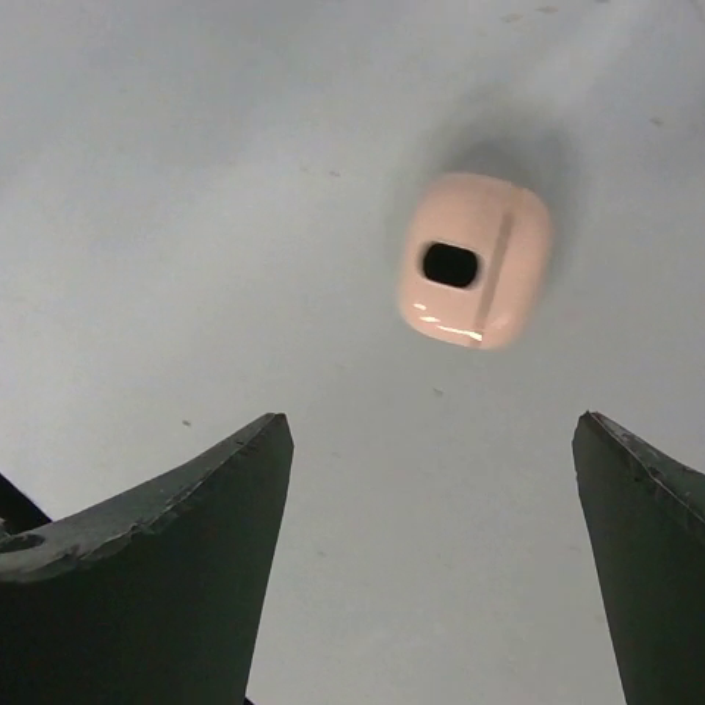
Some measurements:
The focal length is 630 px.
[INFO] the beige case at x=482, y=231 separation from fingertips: 3 in
